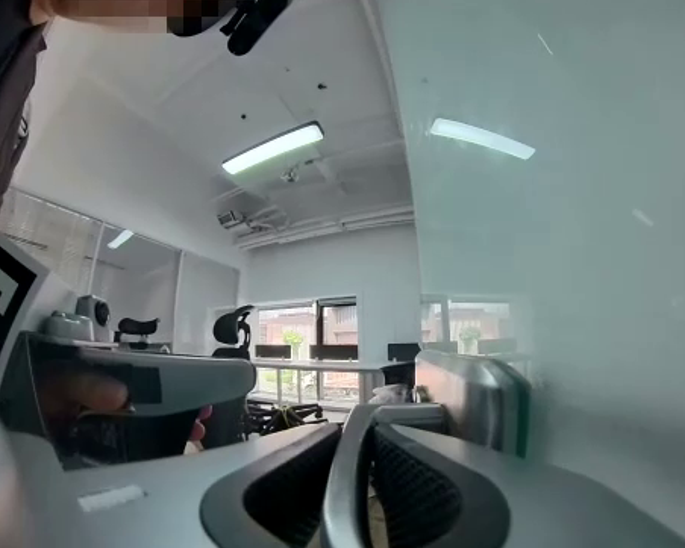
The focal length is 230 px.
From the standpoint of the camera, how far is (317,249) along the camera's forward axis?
3809 millimetres

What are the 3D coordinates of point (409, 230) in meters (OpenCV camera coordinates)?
(0.977, -0.652, 3.273)

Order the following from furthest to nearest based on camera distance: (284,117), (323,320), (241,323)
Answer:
(323,320) → (284,117) → (241,323)

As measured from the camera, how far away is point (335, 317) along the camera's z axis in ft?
11.653

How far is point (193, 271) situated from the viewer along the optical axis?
329.3 centimetres

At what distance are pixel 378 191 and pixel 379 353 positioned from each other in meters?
2.437

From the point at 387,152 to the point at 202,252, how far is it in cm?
317.1

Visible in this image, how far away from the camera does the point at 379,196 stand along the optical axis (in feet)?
11.292

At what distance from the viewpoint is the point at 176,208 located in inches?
121.33

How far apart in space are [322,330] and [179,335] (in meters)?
2.196

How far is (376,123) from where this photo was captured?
8.544ft

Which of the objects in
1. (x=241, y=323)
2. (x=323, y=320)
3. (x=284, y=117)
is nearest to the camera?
(x=241, y=323)

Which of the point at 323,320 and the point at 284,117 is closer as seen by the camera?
the point at 284,117

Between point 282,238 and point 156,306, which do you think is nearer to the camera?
point 156,306

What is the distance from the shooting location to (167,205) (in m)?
2.952

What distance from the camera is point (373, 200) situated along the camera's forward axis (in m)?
3.470

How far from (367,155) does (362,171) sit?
0.447 metres

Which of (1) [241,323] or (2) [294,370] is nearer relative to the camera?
(1) [241,323]

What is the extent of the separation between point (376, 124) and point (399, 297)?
89.55 inches

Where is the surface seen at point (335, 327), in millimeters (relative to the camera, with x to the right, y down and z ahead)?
(-116, 844, 3515)

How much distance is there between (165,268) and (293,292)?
6.587 feet

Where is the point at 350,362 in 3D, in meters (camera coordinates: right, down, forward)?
(0.110, 1.296, 3.156)

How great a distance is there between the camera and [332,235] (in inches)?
147.33
